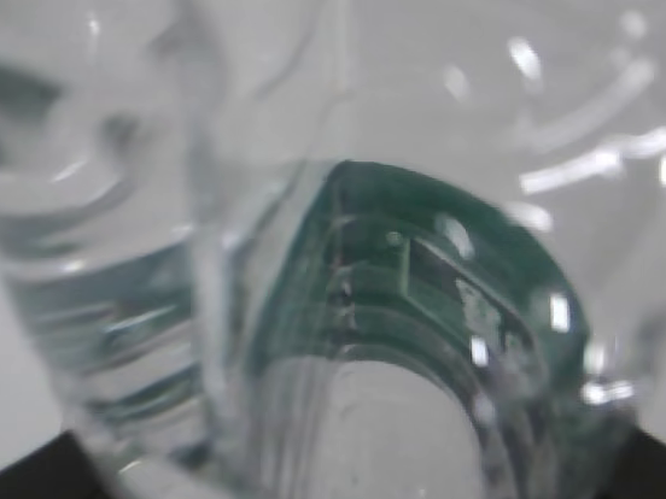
Question: Camera-to-surface at (13, 445) range? (Unit: inches) Answer in JSON.
Answer: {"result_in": 15.8}

Question: Give me the range from the camera to the surface at (4, 305). (Unit: inches) Answer in JSON.
Answer: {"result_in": 15.0}

Question: camera to the surface at (33, 383) distance pls
(Unit: inches) Answer in JSON.
Answer: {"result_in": 16.6}

Question: Find the distance between the surface at (0, 411) and the camera. (Unit: inches) Answer in JSON.
Answer: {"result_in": 15.3}

Question: Report the point-to-point distance between the surface at (33, 383) and the surface at (13, 445). (Unit: inches) Answer in JSON.
Answer: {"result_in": 1.6}

